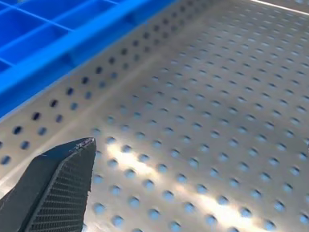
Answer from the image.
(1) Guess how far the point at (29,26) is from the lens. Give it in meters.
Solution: Somewhere near 0.321 meters.
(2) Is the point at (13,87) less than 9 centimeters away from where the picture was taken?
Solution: No.
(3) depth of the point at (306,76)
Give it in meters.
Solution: The point at (306,76) sits about 0.309 meters away.
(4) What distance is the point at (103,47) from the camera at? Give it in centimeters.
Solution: Approximately 26.6 centimeters.
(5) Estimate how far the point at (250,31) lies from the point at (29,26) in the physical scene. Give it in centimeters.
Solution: Best guess: 24.2 centimeters.
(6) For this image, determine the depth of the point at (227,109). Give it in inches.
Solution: Looks like 10.9 inches.
